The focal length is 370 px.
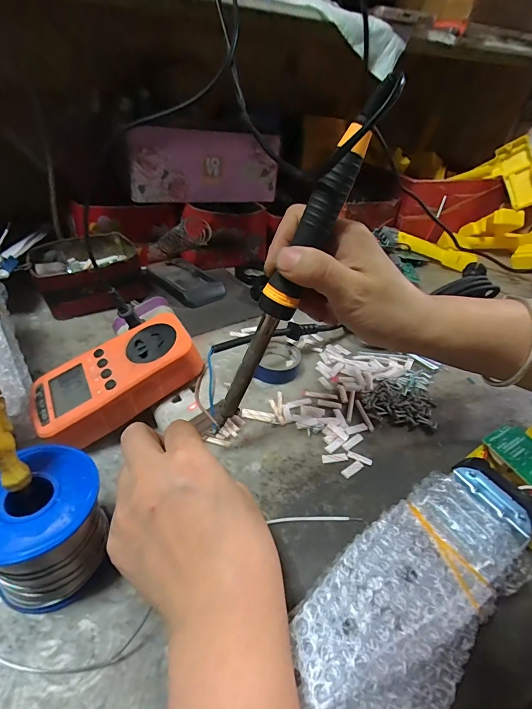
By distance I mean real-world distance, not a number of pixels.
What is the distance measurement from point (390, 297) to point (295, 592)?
0.187 m

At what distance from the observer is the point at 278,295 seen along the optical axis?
229 mm

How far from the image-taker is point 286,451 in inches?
11.99

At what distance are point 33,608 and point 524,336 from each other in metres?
0.346

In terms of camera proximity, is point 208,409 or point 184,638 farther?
point 208,409

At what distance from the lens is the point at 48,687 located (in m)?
0.181

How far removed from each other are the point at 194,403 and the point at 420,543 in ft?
0.598

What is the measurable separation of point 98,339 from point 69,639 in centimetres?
26.9

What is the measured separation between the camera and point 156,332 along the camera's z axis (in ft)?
0.992

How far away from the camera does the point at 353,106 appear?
0.586 meters

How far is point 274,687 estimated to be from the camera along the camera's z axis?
0.149 meters

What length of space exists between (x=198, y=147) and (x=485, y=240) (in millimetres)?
548

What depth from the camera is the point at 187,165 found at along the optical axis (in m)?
0.482

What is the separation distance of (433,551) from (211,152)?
1.606ft

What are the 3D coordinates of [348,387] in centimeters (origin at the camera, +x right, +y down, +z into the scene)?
(8.2, 3.3, 36.8)

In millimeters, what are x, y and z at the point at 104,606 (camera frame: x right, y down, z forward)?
(-91, 143, 209)

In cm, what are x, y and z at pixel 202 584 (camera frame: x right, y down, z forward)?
(-2.8, 10.4, 16.7)

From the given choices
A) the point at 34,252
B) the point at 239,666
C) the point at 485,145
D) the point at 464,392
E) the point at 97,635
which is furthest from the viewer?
the point at 485,145

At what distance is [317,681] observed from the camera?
0.589 feet

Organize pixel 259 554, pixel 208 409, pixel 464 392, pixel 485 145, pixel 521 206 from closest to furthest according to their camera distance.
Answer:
pixel 259 554
pixel 208 409
pixel 464 392
pixel 521 206
pixel 485 145

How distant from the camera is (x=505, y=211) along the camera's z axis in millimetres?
621

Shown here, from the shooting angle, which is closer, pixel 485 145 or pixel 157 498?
pixel 157 498
